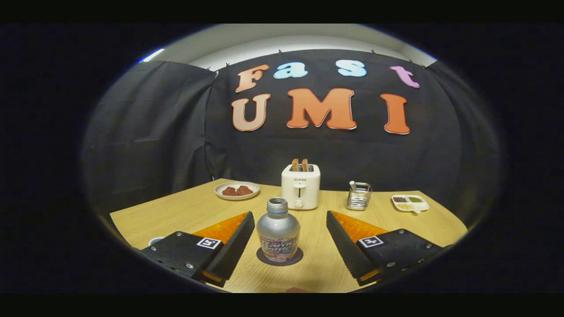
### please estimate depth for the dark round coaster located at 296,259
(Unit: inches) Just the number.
10.0

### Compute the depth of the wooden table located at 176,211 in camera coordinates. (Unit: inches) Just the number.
15.8

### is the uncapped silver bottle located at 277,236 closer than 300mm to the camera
yep

